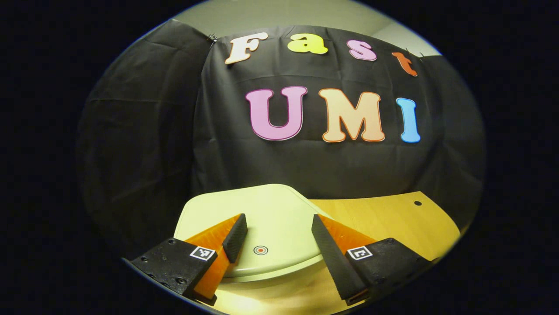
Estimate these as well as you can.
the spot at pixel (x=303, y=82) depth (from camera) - 55.4 centimeters.
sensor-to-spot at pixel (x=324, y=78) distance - 53.5 centimeters.
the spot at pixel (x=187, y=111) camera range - 55.9 centimeters.
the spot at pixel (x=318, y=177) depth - 65.5 centimeters.
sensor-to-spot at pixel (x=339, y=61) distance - 49.9 centimeters.
